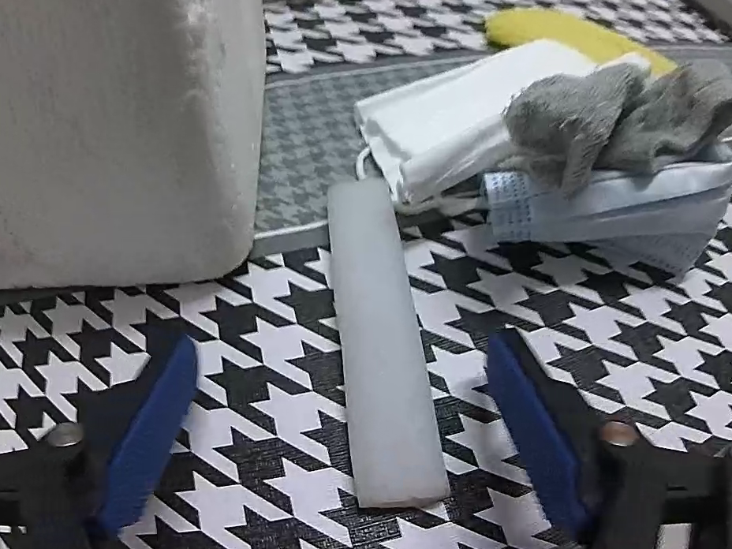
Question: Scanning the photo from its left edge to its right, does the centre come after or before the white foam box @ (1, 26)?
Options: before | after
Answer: after

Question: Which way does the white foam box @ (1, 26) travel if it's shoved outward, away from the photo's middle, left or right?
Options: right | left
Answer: left

